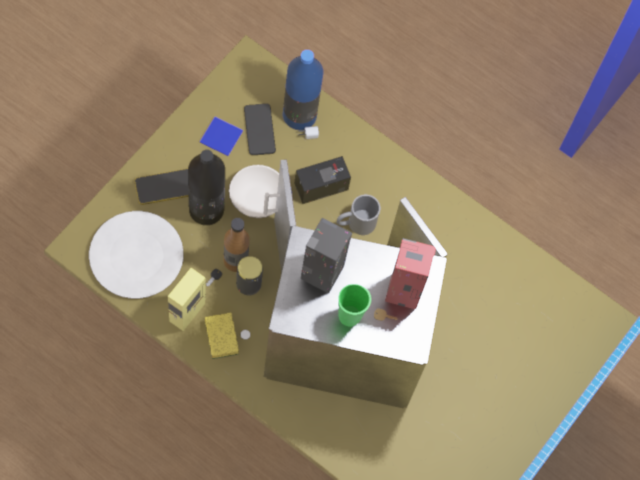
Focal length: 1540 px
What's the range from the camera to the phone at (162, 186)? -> 3.82 m
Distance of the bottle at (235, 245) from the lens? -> 3.61 m
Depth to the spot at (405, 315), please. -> 3.37 m
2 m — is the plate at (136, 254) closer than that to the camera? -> no
